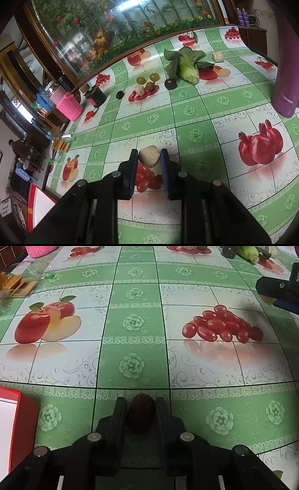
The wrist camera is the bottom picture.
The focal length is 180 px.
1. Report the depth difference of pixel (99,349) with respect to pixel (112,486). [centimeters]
approx. 5.6 centimetres
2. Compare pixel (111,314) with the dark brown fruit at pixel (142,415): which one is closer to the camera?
the dark brown fruit at pixel (142,415)
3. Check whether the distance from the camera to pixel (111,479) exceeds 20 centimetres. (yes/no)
no
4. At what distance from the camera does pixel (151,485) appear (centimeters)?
approx. 10.3 centimetres
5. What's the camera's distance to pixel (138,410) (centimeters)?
approx. 12.1 centimetres
